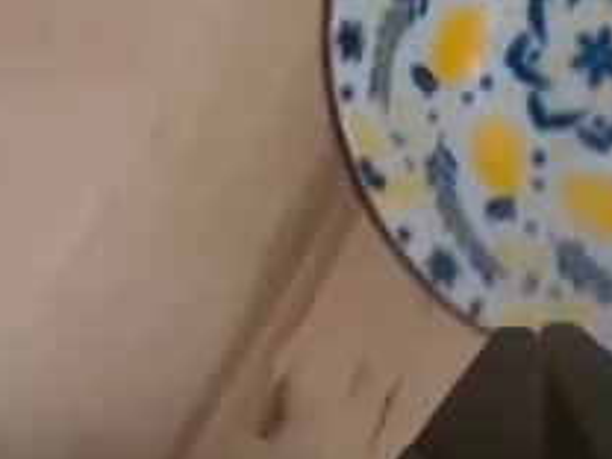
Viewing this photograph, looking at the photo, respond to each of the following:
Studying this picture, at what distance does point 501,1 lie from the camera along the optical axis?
0.201 metres

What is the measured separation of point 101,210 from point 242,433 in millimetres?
60

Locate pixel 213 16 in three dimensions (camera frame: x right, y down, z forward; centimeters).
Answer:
(-2.0, -4.7, 21.5)

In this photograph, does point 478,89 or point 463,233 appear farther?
point 478,89

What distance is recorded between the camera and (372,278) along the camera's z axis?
0.220 meters

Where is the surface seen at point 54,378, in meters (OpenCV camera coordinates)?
(-0.055, 0.033, 0.226)

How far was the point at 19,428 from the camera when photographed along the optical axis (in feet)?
0.748

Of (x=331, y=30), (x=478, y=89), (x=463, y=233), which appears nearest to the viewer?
(x=331, y=30)

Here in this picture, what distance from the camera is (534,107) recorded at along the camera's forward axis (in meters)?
0.205

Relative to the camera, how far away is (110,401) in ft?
0.742

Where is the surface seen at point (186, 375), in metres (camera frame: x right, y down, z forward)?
(-0.026, 0.033, 0.225)

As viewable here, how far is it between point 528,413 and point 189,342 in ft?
0.497

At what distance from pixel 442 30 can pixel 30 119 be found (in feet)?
0.303

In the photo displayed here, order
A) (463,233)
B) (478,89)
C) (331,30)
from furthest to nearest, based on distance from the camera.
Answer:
(478,89) > (463,233) > (331,30)

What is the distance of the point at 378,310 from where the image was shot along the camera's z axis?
0.221 meters

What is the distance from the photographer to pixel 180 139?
218 mm

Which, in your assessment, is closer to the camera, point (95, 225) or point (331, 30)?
point (331, 30)

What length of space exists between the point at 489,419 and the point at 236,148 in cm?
14.7

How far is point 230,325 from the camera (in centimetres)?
22.3

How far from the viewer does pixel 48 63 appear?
218 mm

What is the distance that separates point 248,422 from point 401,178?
0.082 meters

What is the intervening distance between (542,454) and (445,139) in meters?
0.129
